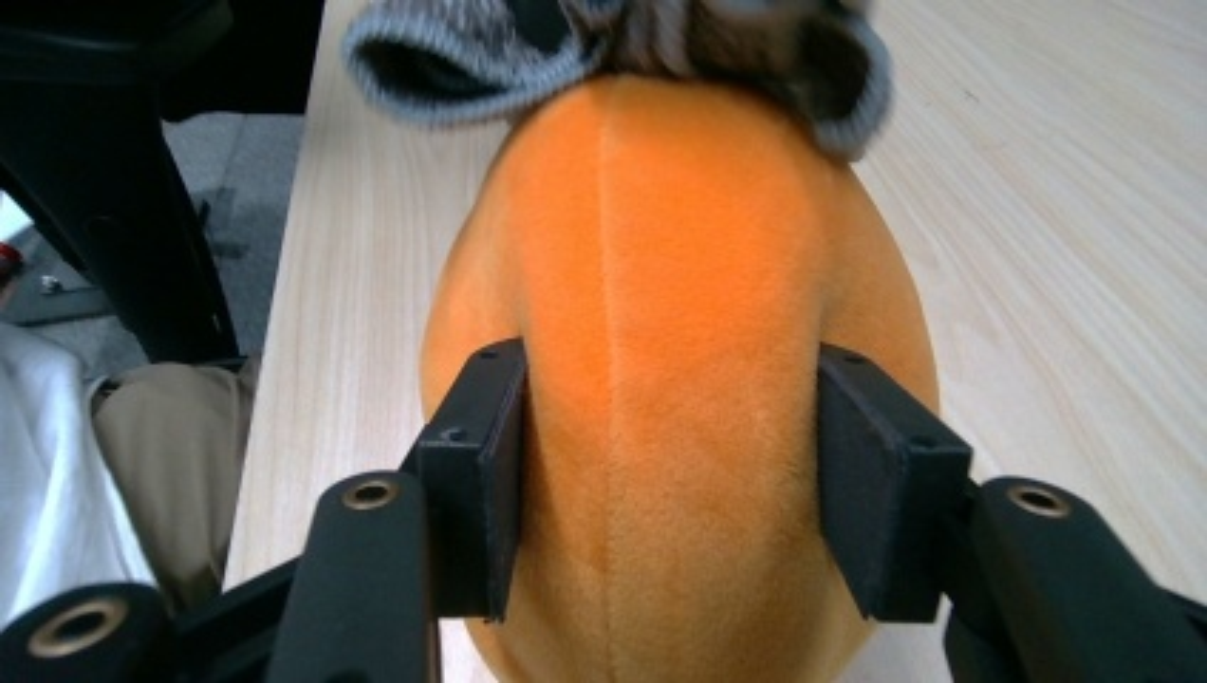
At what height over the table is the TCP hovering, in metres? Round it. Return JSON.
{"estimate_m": 0.08}

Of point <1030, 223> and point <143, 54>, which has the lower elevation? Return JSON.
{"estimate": "point <1030, 223>"}

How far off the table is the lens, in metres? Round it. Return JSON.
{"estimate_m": 0.17}

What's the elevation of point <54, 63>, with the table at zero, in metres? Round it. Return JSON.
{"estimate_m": 0.04}

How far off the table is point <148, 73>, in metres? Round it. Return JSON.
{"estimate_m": 0.04}

